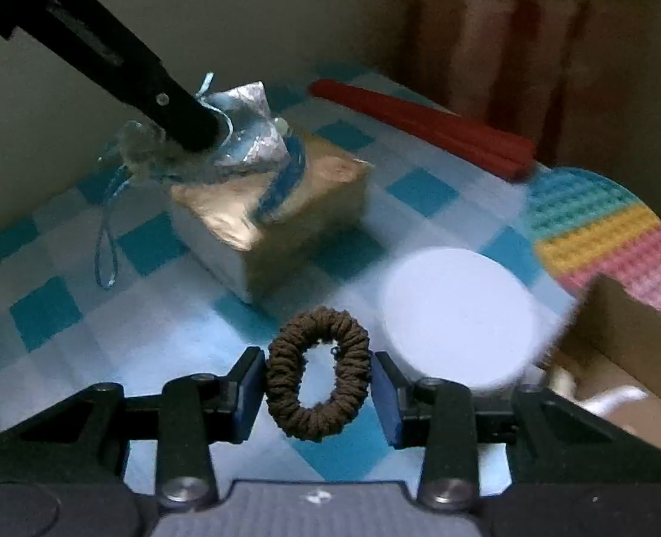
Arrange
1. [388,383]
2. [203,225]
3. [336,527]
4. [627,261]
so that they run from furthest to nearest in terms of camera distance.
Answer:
[627,261] → [203,225] → [388,383] → [336,527]

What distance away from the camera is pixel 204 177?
187 millimetres

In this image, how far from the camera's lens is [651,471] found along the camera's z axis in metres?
0.06

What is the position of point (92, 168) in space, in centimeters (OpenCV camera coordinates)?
(-24.5, -10.2, 40.7)

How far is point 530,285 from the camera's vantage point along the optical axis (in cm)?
35.2

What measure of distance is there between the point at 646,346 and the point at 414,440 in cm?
26.8

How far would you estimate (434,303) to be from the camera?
24.9 cm

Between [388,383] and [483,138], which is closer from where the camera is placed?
[388,383]

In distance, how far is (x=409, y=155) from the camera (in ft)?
1.48

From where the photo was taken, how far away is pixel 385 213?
0.39m

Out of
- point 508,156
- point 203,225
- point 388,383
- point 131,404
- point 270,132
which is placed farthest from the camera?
point 508,156

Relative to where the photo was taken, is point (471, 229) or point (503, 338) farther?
point (471, 229)

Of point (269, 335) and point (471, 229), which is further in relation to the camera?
point (471, 229)

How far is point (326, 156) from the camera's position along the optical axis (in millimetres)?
341

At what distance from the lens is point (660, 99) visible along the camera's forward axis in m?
0.77

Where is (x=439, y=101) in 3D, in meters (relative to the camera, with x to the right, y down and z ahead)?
(0.162, -0.246, 0.614)

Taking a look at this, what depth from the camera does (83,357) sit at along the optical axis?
281 mm

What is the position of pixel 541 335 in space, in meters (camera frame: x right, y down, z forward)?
(0.166, 0.053, 0.320)

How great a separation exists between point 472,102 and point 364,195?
313mm

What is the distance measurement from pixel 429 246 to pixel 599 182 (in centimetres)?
24.2

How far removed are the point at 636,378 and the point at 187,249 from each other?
379mm

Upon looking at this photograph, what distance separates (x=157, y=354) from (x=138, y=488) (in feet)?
0.32

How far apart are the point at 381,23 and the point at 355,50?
0.06 meters
